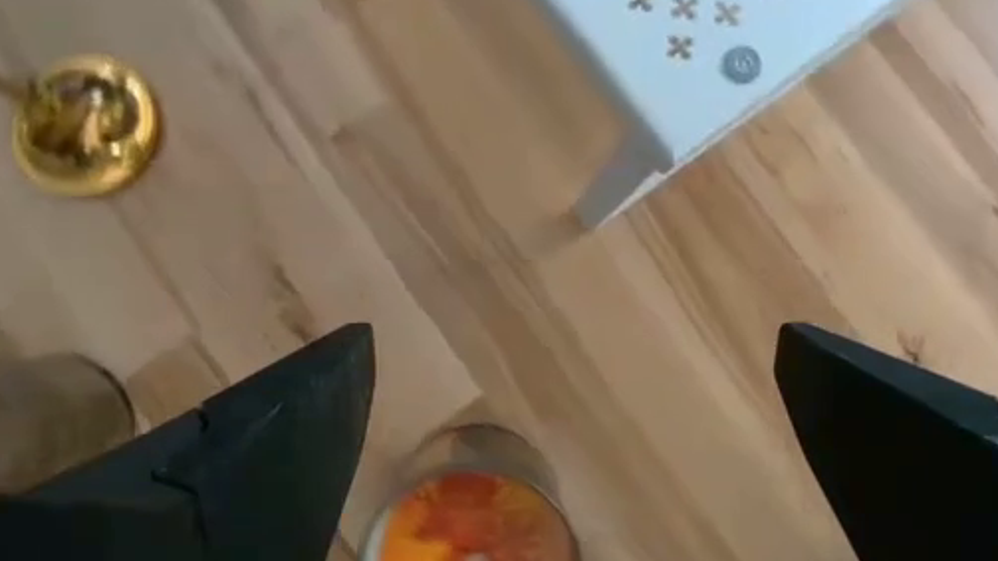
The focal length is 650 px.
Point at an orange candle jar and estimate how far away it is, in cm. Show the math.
Pixel: (469, 534)
Edges: (385, 508), (558, 508)
Apparent size = 558 - 385 = 173 px
Real size ~ 6.0 cm
Distance from the camera = focal length * real size / apparent size = 650 * 6.0 / 173 = 22.5 cm
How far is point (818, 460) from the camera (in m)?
0.10
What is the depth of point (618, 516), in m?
0.30
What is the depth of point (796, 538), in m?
0.30
